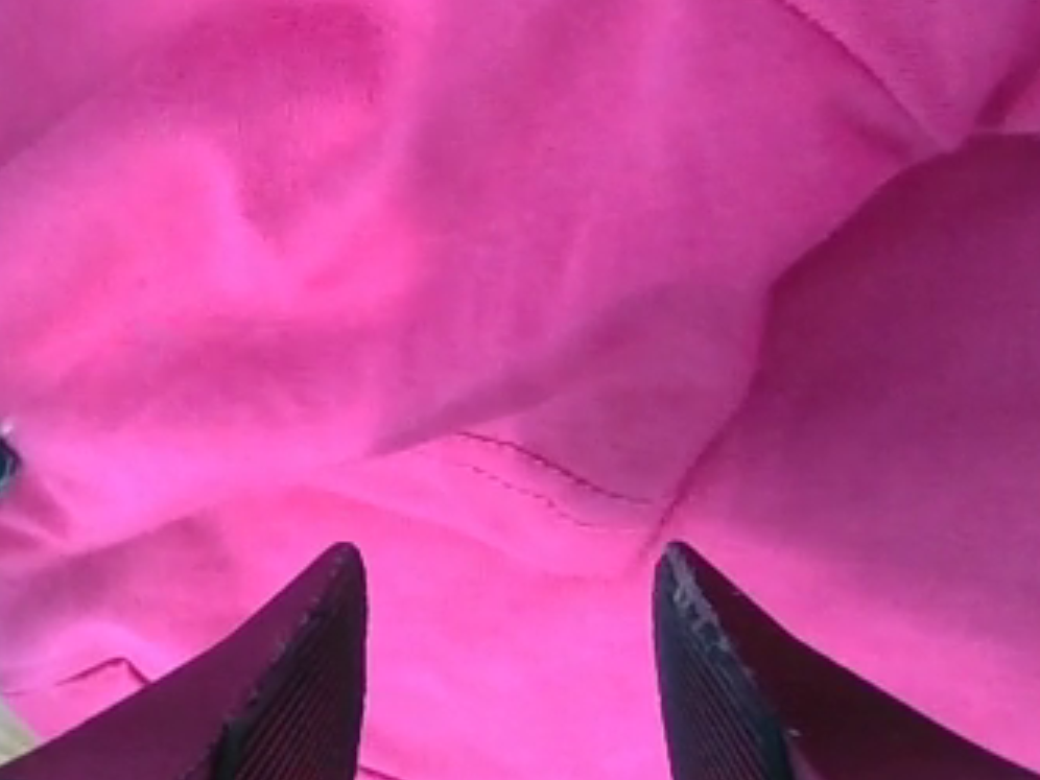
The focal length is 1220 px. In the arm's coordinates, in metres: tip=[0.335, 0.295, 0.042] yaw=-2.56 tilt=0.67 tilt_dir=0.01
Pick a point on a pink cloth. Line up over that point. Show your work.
Pink cloth: pixel (364, 101)
Where the gripper would land: (580, 515)
Offset right in the image ≈ -0.026 m
Offset up in the image ≈ 0.053 m
Image right, in the arm's axes = (cos(yaw), sin(yaw)) = (cos(-2.56), sin(-2.56)) = (-0.836, -0.549)
Image up, in the arm's axes = (-sin(yaw), cos(yaw)) = (0.549, -0.836)
Move = offset right · image right + offset up · image up = -0.026 · (-0.836, -0.549) + 0.053 · (0.549, -0.836) = (0.051, -0.030) m
New position = tip + move = (0.335, 0.295) + (0.051, -0.030) = (0.386, 0.265) m
Distance to move = √(0.051² + (-0.030)²) = 0.059 m
Lined up to begin with (within 0.02 m)? 0.059 ≥ 0.02, so no
